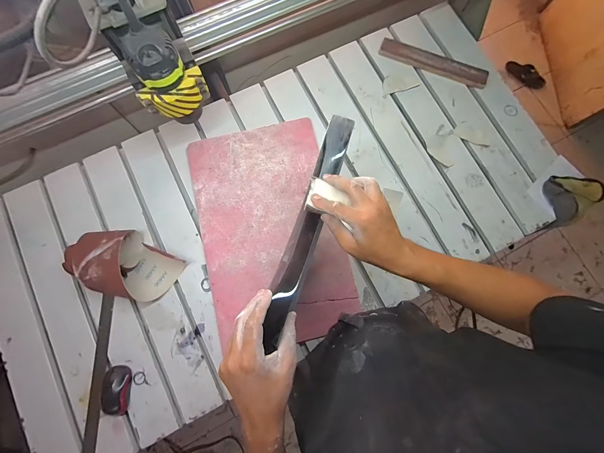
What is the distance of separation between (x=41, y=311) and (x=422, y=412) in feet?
2.681

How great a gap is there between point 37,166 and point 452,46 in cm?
128.1

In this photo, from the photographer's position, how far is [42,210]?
664 millimetres

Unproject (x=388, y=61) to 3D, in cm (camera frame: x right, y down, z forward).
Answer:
(24.2, -45.9, 74.1)

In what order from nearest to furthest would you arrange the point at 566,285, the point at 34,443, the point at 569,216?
the point at 34,443 → the point at 569,216 → the point at 566,285

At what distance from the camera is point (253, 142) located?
696 mm

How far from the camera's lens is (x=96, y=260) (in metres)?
0.550

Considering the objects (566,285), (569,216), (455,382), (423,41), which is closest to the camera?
(455,382)

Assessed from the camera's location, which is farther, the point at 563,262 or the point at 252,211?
the point at 563,262

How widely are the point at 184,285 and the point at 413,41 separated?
93.8 centimetres

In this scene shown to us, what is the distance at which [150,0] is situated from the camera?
40.0 cm

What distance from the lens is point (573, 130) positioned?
62.07 inches

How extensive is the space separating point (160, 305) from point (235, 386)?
40.8cm

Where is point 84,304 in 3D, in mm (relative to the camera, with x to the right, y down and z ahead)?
(-512, 183, 626)

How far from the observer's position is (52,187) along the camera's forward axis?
0.679 metres

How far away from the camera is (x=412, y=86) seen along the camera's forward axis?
2.431 feet

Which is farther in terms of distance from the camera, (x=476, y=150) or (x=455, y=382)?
(x=476, y=150)

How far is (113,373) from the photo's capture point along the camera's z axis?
1.885 feet

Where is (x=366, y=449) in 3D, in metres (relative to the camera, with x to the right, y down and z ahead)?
(0.061, 0.210, 0.251)

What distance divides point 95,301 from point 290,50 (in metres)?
1.005

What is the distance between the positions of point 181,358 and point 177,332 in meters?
0.057

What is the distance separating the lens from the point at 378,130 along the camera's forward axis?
2.363 feet

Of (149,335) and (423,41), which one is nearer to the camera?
(149,335)
